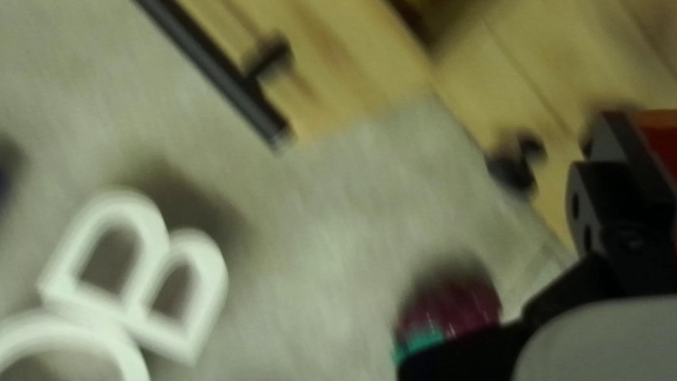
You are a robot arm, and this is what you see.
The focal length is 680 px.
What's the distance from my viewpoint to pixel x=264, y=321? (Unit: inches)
14 inches or so.
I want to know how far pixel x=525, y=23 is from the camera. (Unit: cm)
Its depth is about 29 centimeters.
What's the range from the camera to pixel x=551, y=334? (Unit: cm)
Pixel x=551, y=334 sits about 8 centimeters away.
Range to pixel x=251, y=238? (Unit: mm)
I'd estimate 348 millimeters.
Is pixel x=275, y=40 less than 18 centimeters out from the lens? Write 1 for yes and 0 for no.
0
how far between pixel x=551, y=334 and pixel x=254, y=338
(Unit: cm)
Best guess: 28 centimeters.
